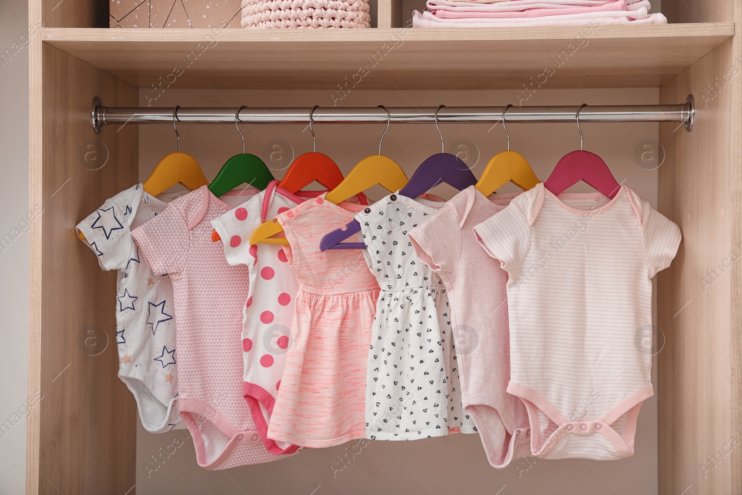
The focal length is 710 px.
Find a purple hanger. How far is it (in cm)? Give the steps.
Position in the image: (412, 189)
Edges: (320, 250), (459, 158)
Span in pixels = sqrt((459 - 320)**2 + (250 - 158)**2) = 167 px
True span ~ 22.5 cm
Distance from the camera = focal length * true span / span in pixels = 710 * 22.5 / 167 = 95.7 cm
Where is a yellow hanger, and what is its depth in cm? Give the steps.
Position in the image: (348, 186)
Edges: (250, 242), (394, 161)
Span in pixels = sqrt((394 - 250)**2 + (242 - 161)**2) = 165 px
True span ~ 22.4 cm
Distance from the camera = focal length * true span / span in pixels = 710 * 22.4 / 165 = 96.4 cm
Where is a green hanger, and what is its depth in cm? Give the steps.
Position in the image: (241, 170)
Edges: (217, 196), (246, 107)
Span in pixels = sqrt((246 - 217)**2 + (196 - 107)**2) = 94 px
True span ~ 13.3 cm
Distance from the camera = focal length * true span / span in pixels = 710 * 13.3 / 94 = 100.5 cm
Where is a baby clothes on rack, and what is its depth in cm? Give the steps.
Position in the image: (206, 326)
Edges: (185, 194), (230, 466)
Span in pixels = sqrt((230 - 185)**2 + (466 - 194)**2) = 276 px
True span ~ 38.2 cm
Distance from the camera = focal length * true span / span in pixels = 710 * 38.2 / 276 = 98.3 cm
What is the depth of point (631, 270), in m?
0.94
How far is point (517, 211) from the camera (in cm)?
93.4
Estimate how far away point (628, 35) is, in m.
0.86
